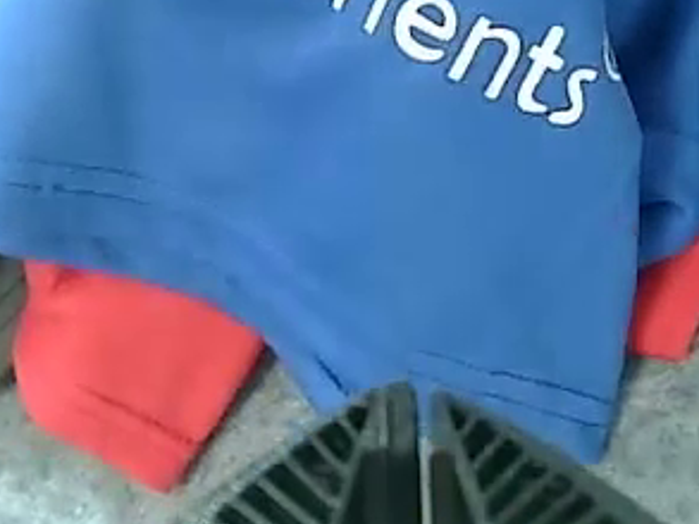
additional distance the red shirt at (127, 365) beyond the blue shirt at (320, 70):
6.2 cm
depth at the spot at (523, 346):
24.9 cm
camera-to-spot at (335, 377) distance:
25.7 cm
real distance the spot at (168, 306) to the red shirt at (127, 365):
1.9 cm
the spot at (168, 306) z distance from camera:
28.4 cm
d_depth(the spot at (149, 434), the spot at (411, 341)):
5.3 cm
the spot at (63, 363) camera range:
28.4 cm
